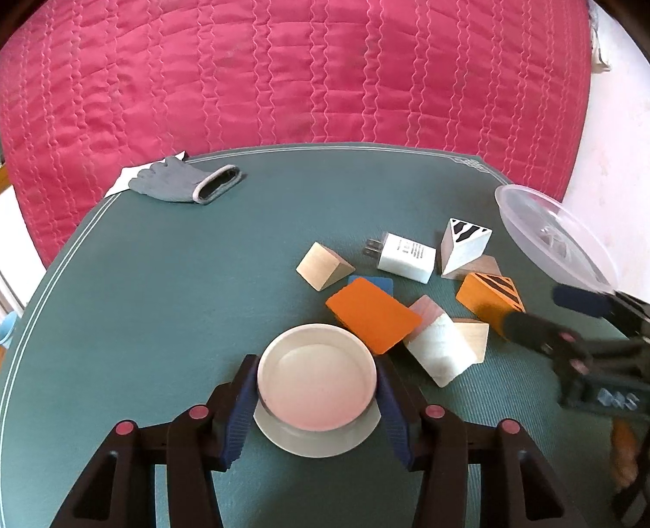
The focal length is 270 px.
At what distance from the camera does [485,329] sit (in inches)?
6.00

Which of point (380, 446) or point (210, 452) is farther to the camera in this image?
point (380, 446)

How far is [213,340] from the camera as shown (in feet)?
0.525

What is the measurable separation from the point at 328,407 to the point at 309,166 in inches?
13.92

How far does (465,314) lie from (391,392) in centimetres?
13.1

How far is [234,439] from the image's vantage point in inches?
2.65

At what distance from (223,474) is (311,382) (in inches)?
2.89

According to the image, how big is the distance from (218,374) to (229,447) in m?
0.089

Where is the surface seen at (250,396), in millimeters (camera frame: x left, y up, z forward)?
(29, -50, 90)

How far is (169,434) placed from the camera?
0.055m

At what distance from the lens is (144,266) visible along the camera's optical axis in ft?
0.696

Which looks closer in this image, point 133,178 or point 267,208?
point 267,208

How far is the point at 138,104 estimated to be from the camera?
35.1cm

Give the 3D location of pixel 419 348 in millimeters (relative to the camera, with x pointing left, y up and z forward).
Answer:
(-53, -46, 137)

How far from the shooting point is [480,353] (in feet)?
0.496

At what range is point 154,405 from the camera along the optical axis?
4.72 inches

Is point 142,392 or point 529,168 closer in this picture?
point 142,392

